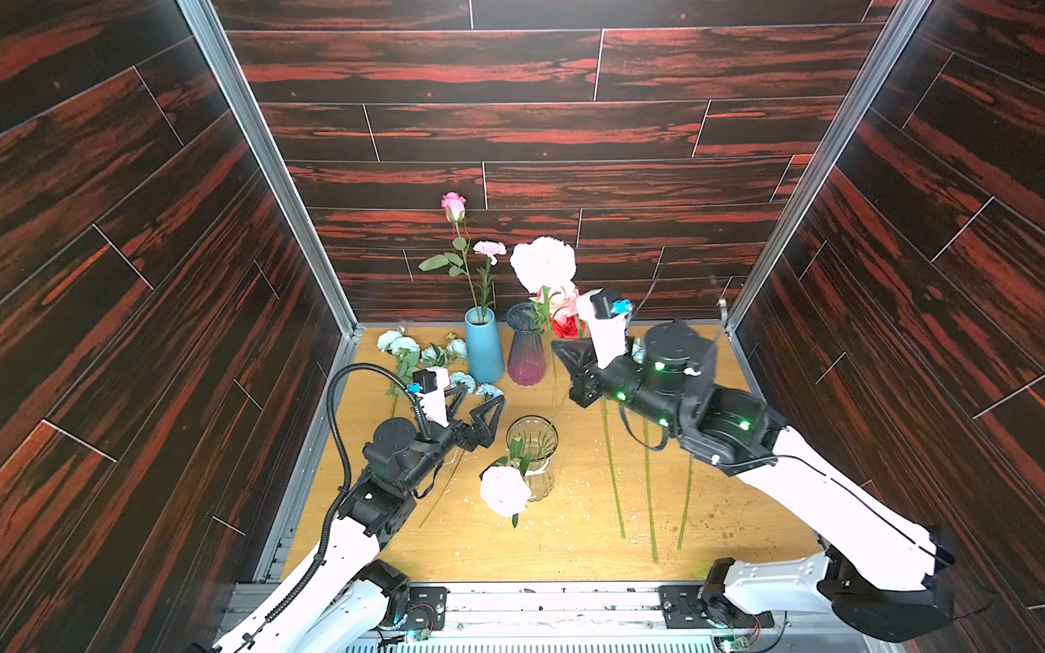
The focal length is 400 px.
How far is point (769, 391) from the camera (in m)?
1.079
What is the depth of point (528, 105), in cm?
78.3
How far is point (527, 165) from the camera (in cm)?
87.2
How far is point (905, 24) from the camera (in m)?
0.679
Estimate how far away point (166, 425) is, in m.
0.626
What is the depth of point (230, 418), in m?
0.767
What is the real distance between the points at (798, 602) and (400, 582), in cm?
58.4
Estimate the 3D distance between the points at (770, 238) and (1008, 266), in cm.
50.5
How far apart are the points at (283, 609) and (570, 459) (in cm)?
64.0
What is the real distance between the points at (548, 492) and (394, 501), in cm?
41.1
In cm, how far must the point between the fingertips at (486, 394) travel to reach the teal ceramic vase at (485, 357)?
30.3
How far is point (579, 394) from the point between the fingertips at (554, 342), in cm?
10.4
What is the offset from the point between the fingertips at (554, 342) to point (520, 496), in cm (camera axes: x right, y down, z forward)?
-5.0, 19.2, -9.4
